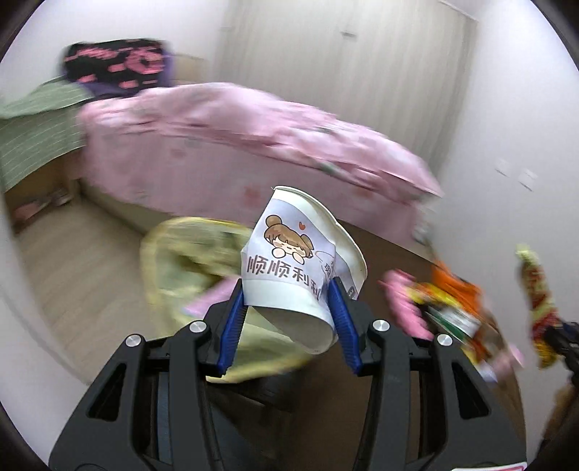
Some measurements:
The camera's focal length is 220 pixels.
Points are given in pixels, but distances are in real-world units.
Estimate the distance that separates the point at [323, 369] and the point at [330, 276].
Approx. 5.6 inches
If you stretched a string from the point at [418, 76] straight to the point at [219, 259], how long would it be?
Approx. 97.6 inches
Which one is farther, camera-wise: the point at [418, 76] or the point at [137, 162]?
The point at [418, 76]
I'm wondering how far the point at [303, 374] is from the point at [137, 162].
Approx. 37.5 inches
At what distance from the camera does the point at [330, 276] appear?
Approx. 5.0 inches
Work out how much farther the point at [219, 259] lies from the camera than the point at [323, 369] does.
Approx. 4.6 inches
